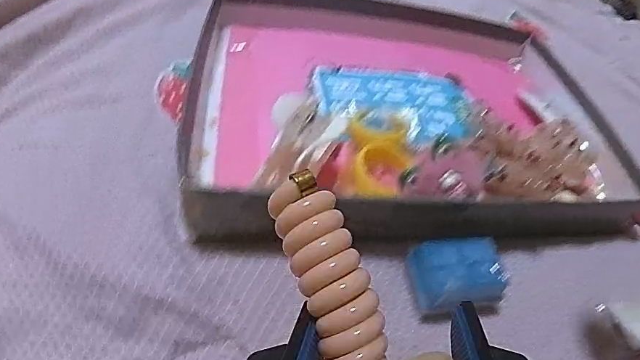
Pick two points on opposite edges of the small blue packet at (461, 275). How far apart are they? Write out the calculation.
Physical span ≈ 4.9 cm
Edges: (409, 285), (504, 268)
Apparent span = √((504 - 409)² + (285 - 268)²) = 97 px
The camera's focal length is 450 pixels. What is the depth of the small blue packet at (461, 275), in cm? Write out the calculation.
Distance from the camera = focal length · physical span / apparent span = 450 · 4.9 / 97 = 22.7 cm
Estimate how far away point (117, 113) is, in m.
0.236
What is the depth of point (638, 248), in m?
0.293
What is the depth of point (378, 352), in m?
0.104
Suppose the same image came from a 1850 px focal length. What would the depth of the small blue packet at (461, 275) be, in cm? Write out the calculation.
Distance from the camera = focal length · physical span / apparent span = 1850 · 4.9 / 97 = 93.5 cm
